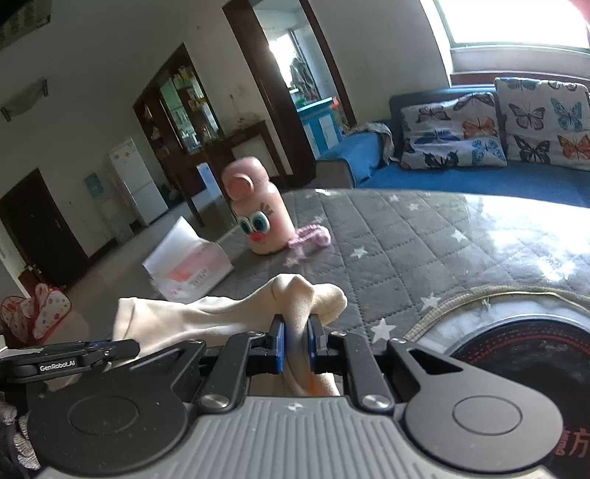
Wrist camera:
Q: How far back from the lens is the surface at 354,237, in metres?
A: 0.40 metres
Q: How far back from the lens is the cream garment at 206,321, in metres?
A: 0.19 metres
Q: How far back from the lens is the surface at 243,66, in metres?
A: 2.14 metres
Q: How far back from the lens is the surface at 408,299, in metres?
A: 0.27 metres
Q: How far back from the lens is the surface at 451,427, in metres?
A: 0.04 metres
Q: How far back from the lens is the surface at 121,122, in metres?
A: 3.67 metres
